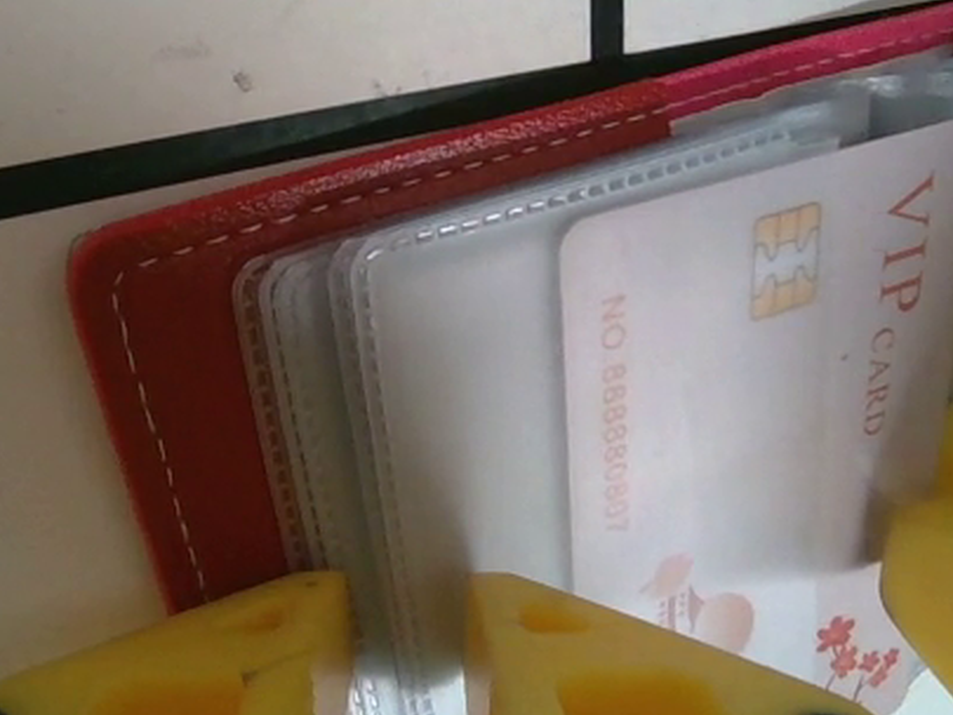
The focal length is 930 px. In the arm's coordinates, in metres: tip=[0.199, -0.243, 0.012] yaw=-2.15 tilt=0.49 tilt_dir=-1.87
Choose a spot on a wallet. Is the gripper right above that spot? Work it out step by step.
Wallet: pixel (358, 304)
Spot straight below the gripper: (402, 614)
Error right in the picture ≈ -0.005 m
Error up in the picture ≈ 0.035 m
Picture right, in the arm's axes = (cos(yaw), sin(yaw)) = (cos(-2.15), sin(-2.15)) = (-0.547, -0.837)
Picture up, in the arm's axes = (-sin(yaw), cos(yaw)) = (0.837, -0.547)
Move = error right · picture right + error up · picture up = -0.005 · (-0.547, -0.837) + 0.035 · (0.837, -0.547) = (0.032, -0.015) m
Target = tip + move = (0.199, -0.243) + (0.032, -0.015) = (0.231, -0.258) m
Length of the move = √(0.032² + (-0.015)²) = 0.035 m
Lined up (within 0.02 m)? 0.035 ≥ 0.02, so no
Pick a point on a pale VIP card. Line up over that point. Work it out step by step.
Pale VIP card: pixel (761, 318)
Spot straight below the gripper: (402, 614)
Error right in the picture ≈ 0.038 m
Error up in the picture ≈ 0.027 m
Picture right, in the arm's axes = (cos(yaw), sin(yaw)) = (cos(-2.15), sin(-2.15)) = (-0.547, -0.837)
Picture up, in the arm's axes = (-sin(yaw), cos(yaw)) = (0.837, -0.547)
Move = error right · picture right + error up · picture up = 0.038 · (-0.547, -0.837) + 0.027 · (0.837, -0.547) = (0.002, -0.047) m
Target = tip + move = (0.199, -0.243) + (0.002, -0.047) = (0.201, -0.290) m
Length of the move = √(0.002² + (-0.047)²) = 0.047 m
Lined up to begin with (within 0.02 m)? 0.047 ≥ 0.02, so no
